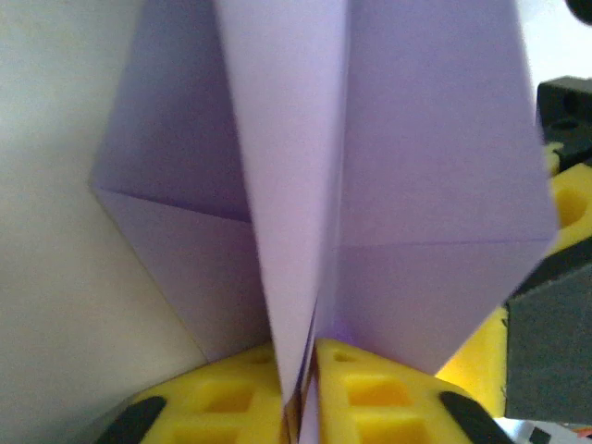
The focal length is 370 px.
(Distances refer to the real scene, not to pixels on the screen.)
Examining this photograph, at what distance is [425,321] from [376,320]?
1.1 centimetres

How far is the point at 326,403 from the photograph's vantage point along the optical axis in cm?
6.3

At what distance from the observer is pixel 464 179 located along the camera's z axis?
0.067 meters

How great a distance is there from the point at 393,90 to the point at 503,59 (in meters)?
0.019

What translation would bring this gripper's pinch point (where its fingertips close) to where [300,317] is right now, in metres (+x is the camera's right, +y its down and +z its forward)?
(-0.001, -0.017, -0.027)

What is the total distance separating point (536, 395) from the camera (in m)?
0.079

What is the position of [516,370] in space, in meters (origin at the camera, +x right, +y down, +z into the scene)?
(0.046, 0.031, 0.076)

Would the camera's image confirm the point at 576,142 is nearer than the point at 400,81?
No

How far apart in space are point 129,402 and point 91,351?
15 mm

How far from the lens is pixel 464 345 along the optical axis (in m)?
0.074

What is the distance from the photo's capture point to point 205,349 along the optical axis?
75 mm

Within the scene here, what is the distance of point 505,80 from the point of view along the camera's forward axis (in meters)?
0.063

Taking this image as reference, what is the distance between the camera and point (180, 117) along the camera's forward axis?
57 millimetres

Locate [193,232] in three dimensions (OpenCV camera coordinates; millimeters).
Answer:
(-18, 2, 62)

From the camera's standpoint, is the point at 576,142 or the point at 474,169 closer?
the point at 474,169

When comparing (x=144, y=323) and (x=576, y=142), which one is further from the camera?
(x=576, y=142)

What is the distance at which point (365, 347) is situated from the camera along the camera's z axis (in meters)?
0.083

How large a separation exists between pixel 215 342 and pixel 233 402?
0.012 meters

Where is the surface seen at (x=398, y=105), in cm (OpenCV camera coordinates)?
(1.9, -2.2, 6.9)

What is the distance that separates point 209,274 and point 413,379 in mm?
43

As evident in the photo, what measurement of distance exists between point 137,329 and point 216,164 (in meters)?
0.034

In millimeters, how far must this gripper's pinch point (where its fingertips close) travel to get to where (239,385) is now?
27

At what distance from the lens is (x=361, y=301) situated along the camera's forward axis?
0.080 meters

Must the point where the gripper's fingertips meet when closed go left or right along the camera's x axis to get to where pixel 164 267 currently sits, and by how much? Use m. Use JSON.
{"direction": "left", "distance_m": 0.025}
